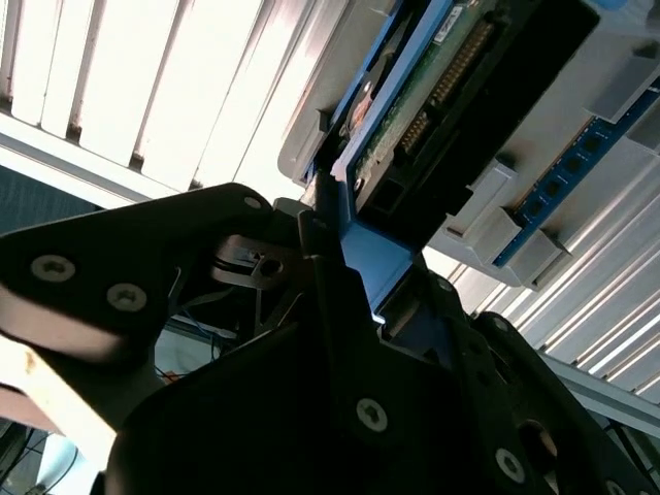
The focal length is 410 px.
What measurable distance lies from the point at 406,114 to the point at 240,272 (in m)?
0.062

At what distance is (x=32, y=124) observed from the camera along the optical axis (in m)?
0.248

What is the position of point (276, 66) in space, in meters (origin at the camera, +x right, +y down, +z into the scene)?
(-0.030, -0.102, 0.232)

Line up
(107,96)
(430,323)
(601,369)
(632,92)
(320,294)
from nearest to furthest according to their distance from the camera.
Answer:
(320,294) < (430,323) < (632,92) < (107,96) < (601,369)

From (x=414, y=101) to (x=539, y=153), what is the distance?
178 mm

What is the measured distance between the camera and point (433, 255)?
29.9cm

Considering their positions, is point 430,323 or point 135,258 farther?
point 430,323

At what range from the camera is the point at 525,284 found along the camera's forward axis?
0.282 meters

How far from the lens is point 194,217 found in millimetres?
94

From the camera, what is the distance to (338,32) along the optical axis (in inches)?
8.78

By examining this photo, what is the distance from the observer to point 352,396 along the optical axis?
0.065 meters

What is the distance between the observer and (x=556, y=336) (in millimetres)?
347

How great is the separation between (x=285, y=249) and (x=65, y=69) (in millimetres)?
213

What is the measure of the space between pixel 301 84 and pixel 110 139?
12.5 cm

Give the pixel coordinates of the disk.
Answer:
(442, 72)

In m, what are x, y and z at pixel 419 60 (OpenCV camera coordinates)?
(0.028, -0.058, 0.127)

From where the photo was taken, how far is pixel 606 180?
265 millimetres

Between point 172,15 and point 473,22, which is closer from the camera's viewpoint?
point 473,22
